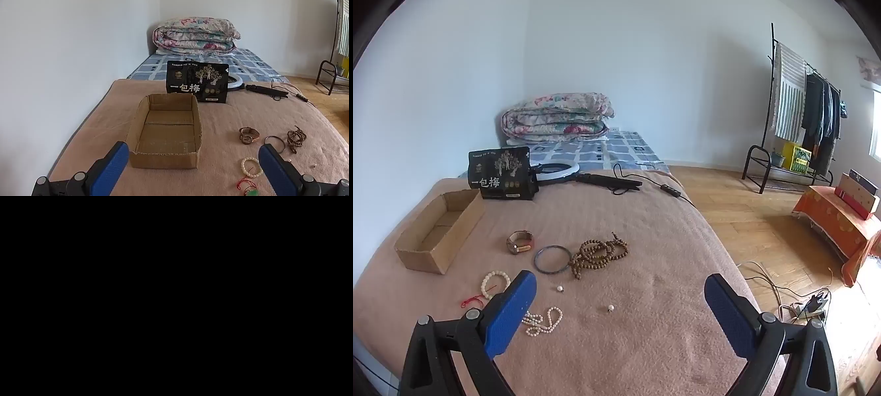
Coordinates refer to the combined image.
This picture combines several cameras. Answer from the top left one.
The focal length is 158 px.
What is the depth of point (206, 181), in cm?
31.3
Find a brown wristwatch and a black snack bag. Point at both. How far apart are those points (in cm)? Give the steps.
Brown wristwatch: at (248, 135), depth ≈ 43.8 cm
Black snack bag: at (198, 81), depth ≈ 59.3 cm
Gap across the image ≈ 22.8 cm
Depth gap = 59.3 - 43.8 = 15.5 cm
Total distance = √(gap across the image² + depth gap²) = √(22.8² + 15.5²) = 27.6 cm
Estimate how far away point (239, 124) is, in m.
0.49
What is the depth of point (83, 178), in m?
0.06
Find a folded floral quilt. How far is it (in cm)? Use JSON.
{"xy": [195, 36], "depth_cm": 125.5}
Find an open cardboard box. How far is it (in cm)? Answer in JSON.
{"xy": [166, 132], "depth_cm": 44.9}
